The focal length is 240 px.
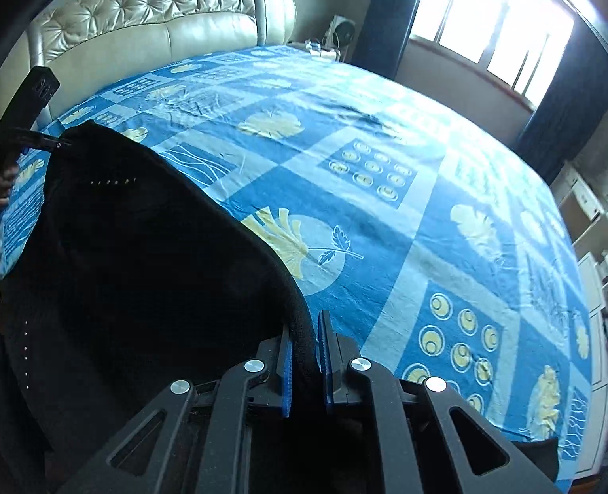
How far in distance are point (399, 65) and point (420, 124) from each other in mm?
2197

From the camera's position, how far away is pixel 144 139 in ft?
1.18

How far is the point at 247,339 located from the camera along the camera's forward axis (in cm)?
15.9

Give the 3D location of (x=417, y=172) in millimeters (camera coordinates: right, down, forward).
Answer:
(215, -144, 417)

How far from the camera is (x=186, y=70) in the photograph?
0.68 metres

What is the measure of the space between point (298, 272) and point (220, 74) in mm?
807

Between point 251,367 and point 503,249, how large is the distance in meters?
0.47

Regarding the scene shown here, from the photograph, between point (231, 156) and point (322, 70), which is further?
point (322, 70)

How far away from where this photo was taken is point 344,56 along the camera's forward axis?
196.5 centimetres

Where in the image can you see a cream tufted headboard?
(147, 37)

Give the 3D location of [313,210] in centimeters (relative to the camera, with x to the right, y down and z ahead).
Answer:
(1.1, -4.5, 30.2)

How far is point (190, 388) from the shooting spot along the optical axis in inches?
2.31

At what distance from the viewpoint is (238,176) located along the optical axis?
321 mm

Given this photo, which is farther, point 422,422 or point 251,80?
point 251,80

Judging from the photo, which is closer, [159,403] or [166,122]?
[159,403]

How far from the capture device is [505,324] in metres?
0.24

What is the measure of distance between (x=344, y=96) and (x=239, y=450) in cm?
77.8

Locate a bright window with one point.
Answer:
[491, 37]

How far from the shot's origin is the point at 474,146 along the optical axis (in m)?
0.65
